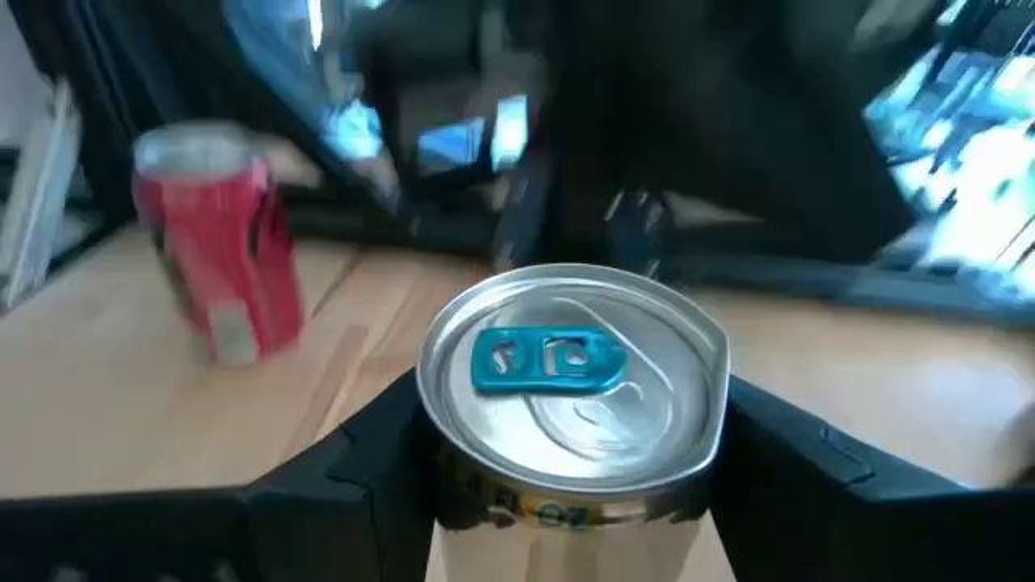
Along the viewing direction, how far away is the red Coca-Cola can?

About 10.0in.

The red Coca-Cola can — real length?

It's about 5.4in long.

